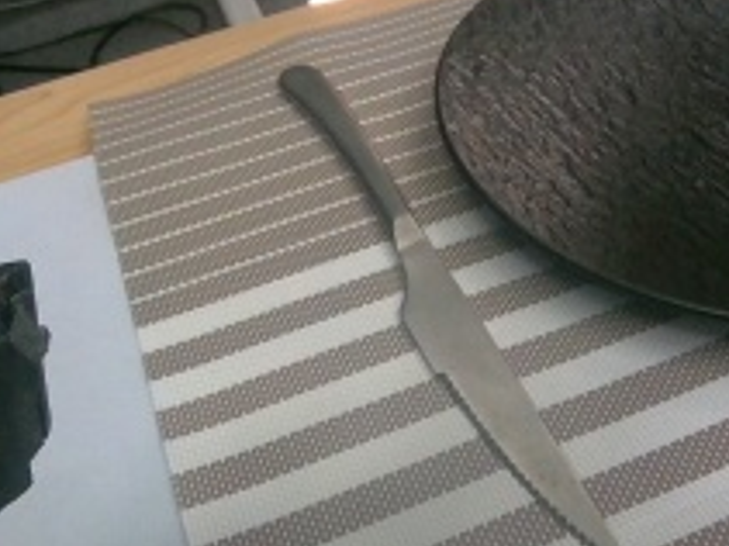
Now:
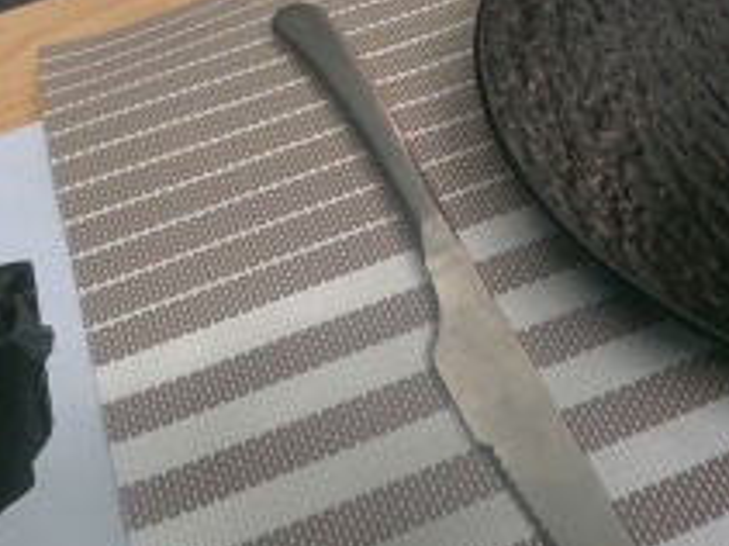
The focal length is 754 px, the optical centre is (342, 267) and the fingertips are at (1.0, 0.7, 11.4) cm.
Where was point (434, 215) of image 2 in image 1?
[404, 215]
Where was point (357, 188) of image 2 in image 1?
[345, 198]
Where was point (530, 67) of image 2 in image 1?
[479, 105]
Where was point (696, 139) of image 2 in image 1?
[609, 156]
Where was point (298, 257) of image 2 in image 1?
[298, 248]
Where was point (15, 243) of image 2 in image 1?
[72, 242]
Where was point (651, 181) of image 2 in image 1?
[575, 185]
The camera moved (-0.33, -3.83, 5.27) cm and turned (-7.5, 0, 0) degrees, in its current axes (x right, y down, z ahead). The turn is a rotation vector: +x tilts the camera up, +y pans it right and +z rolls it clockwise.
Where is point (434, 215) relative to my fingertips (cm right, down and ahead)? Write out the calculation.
Same point in image 1: (404, 215)
Lens distortion: small
Without the rotation = (404, 215) rotated by (7.5, 0, 0) degrees = (405, 114)
Disparity in y = 114 - 215 = -101 px
Pixels from centre = 114 - 267 = -153 px
Depth = (focal length * move down - pixels from centre * move ahead) / disparity = (754 * (-3.83) - (-153) * 5.27) / (-101) = (-2887.82 - (-806.31)) / (-101) = -2081.51 / (-101) = 20.6 cm
Right of the camera = (x - centre x) * depth / focal length = (434 - 342) * 20.6 / 754 = 2.5 cm
Down from the camera = (y - centre y) * depth / focal length = (215 - 267) * 20.6 / 754 = -1.4 cm
Offset = (right, down, depth) - fingertips = (2.5, -1.4, 20.6) - (1.0, 0.7, 11.4) = (1.5, -2.1, 9.2) cm
Between the fingers? no
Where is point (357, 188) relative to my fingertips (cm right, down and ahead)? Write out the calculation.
Same point in image 1: (345, 198)
Lens distortion: small
Without the rotation = (345, 198) rotated by (7.5, 0, 0) degrees = (345, 97)
Disparity in y = 97 - 188 = -91 px
Pixels from centre = 97 - 267 = -170 px
Depth = (focal length * move down - pixels from centre * move ahead) / disparity = (754 * (-3.83) - (-170) * 5.27) / (-91) = (-2887.82 - (-895.9)) / (-91) = -1991.92 / (-91) = 21.9 cm
Right of the camera = (x - centre x) * depth / focal length = (357 - 342) * 21.9 / 754 = 0.4 cm
Down from the camera = (y - centre y) * depth / focal length = (188 - 267) * 21.9 / 754 = -2.3 cm
Offset = (right, down, depth) - fingertips = (0.4, -2.3, 21.9) - (1.0, 0.7, 11.4) = (-0.6, -3.0, 10.5) cm
Between the fingers? no
